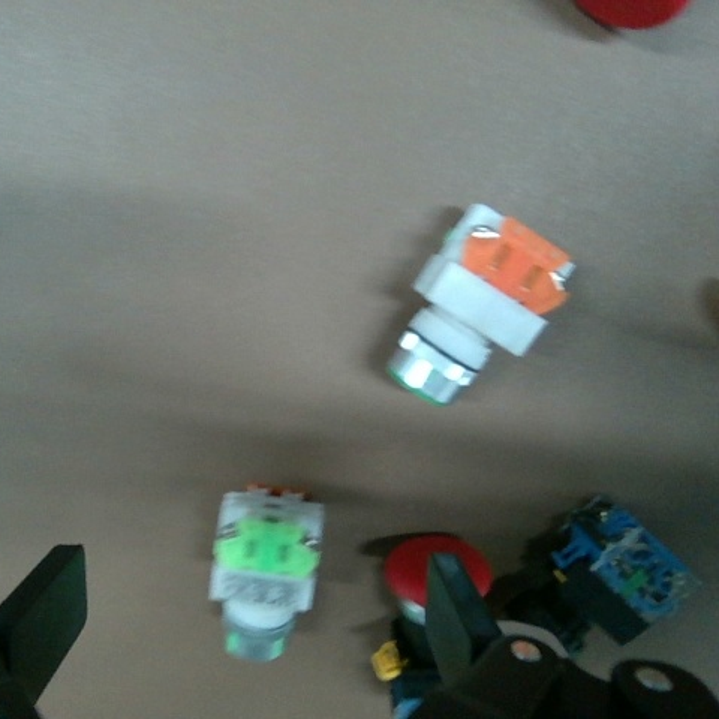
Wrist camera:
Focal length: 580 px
Question: Along the gripper's forward direction, how far do the fingertips have left to the green-faced button at (268, 556)? Tell me briefly.
Answer: That'd be 4.1 cm.

